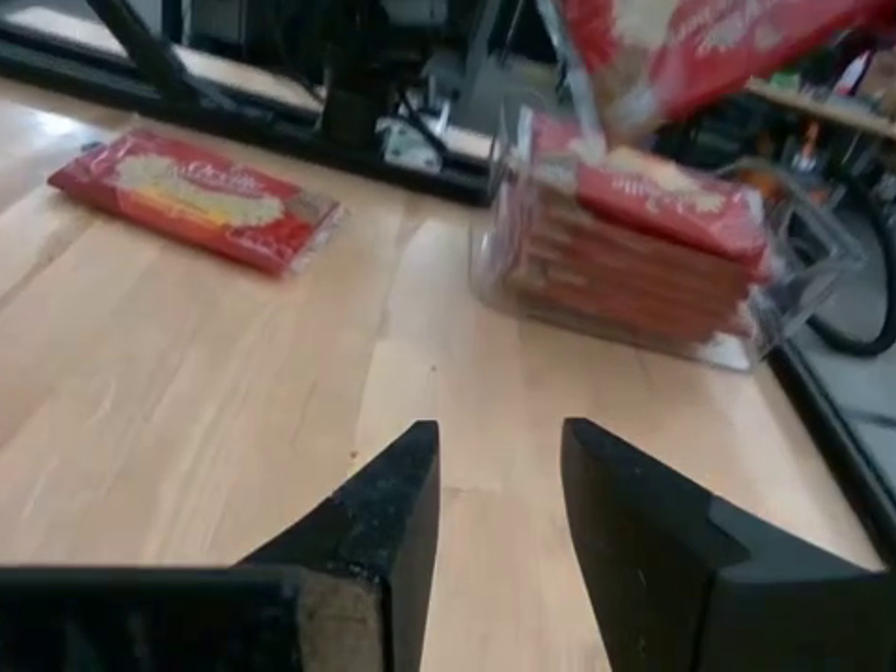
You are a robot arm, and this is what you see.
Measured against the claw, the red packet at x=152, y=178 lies left.
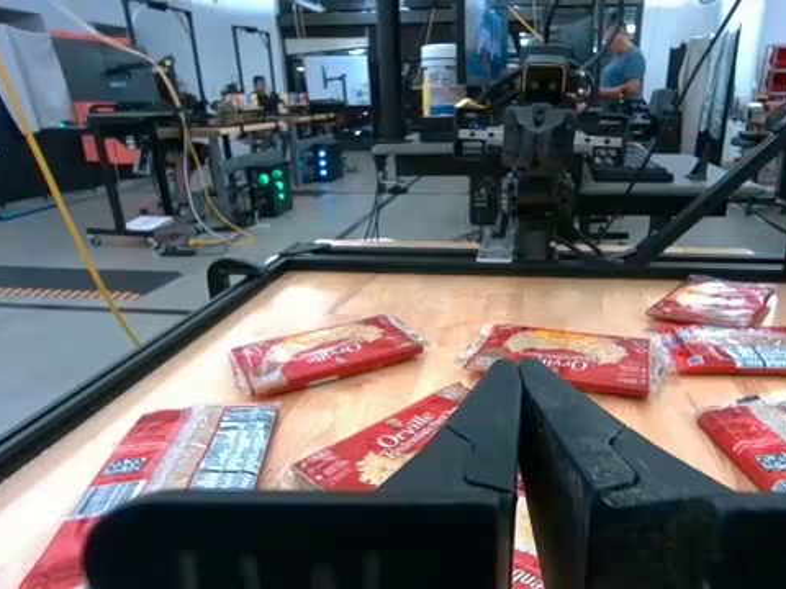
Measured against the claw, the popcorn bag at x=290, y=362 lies left.
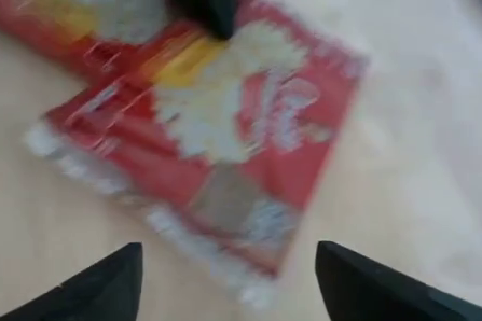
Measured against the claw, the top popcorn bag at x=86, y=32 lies left.
